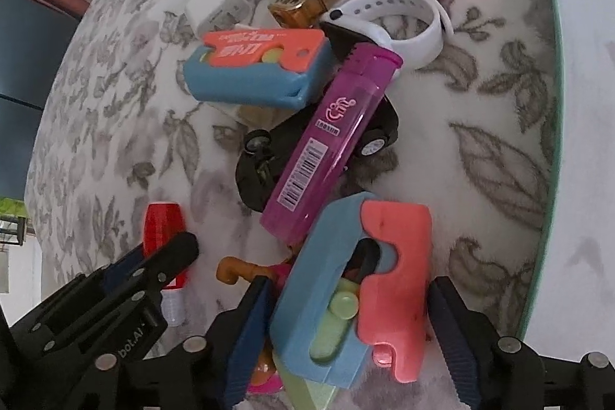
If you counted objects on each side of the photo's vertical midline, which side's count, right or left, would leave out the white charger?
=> right
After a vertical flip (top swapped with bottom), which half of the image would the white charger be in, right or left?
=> left
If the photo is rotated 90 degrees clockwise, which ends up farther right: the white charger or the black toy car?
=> the white charger
